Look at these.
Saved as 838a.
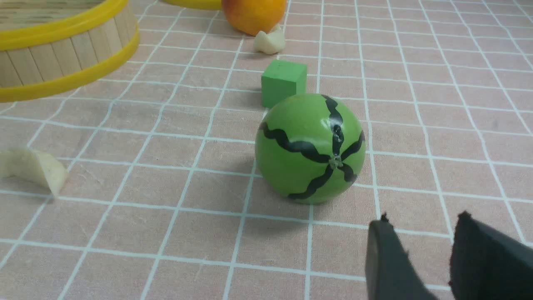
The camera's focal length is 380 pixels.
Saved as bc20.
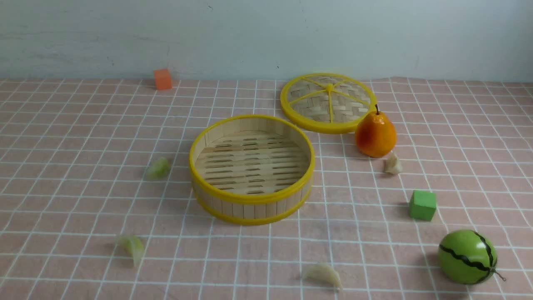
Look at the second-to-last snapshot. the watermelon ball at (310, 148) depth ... 23 centimetres
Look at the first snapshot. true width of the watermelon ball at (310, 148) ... 7 centimetres
